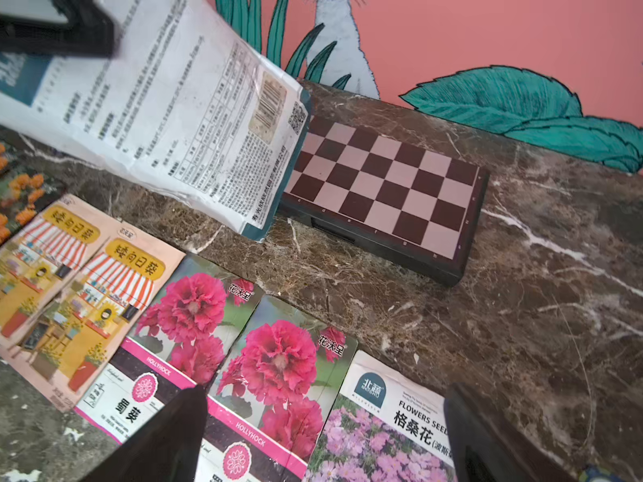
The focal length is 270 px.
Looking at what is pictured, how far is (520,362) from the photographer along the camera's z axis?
0.832 feet

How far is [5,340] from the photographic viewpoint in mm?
281

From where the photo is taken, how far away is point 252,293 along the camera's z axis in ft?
0.956

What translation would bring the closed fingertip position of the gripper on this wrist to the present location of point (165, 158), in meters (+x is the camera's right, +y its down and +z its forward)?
(-0.078, -0.091, 0.042)

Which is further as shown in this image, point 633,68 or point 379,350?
point 633,68

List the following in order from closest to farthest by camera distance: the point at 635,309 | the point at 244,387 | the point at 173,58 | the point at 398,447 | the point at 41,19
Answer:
the point at 41,19
the point at 173,58
the point at 398,447
the point at 244,387
the point at 635,309

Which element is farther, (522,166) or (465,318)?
(522,166)

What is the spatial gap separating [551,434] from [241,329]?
290mm

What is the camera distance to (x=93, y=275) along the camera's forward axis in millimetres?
311

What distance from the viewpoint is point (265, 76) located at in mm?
169

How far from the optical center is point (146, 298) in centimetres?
29.4

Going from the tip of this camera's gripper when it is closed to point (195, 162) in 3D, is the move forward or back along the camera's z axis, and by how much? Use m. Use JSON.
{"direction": "forward", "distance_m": 0.052}

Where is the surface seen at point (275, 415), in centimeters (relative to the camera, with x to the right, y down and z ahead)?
(-4.1, 14.7, 23.9)

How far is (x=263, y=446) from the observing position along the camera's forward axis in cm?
22.8

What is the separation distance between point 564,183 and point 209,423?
47.6 centimetres

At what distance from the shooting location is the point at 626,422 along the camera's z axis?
0.229 metres

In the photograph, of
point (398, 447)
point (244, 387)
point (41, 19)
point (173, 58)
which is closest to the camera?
point (41, 19)

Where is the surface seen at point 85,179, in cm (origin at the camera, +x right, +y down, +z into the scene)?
(-33.7, -8.1, 38.4)

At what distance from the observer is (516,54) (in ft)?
1.104

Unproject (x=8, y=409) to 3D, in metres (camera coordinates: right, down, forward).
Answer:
(-0.301, 0.151, 0.252)

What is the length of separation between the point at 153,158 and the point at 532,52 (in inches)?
16.62

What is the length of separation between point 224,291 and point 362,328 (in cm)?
15.3

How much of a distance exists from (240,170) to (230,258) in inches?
6.72

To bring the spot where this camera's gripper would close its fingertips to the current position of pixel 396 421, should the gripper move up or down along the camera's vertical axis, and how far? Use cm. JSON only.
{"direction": "down", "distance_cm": 9.3}

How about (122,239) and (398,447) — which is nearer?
(398,447)

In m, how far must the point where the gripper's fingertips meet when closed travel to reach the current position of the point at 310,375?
0.172

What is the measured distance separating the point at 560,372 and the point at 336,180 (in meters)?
0.283
